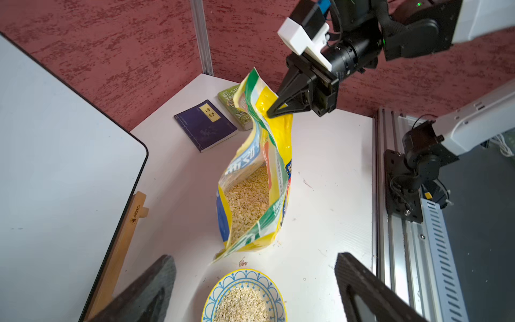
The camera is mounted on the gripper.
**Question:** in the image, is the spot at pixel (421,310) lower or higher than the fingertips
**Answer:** lower

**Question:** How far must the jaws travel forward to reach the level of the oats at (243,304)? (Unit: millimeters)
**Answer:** roughly 93 millimeters

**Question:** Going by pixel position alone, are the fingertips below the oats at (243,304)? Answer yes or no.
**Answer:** no

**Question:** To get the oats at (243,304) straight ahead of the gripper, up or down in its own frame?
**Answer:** down

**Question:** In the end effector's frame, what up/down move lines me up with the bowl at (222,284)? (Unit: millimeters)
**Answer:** 206 millimeters down

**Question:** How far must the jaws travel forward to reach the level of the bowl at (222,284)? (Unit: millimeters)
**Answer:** roughly 110 millimeters

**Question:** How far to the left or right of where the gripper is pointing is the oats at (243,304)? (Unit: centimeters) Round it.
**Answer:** 2 centimeters to the left

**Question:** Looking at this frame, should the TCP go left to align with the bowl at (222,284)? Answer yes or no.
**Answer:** yes

